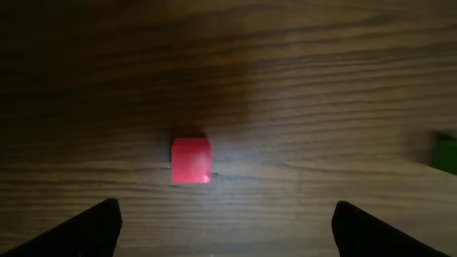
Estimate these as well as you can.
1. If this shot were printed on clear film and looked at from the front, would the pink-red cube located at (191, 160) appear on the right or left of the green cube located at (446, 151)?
left
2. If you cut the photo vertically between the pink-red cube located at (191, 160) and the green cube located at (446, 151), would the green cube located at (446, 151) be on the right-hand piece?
yes
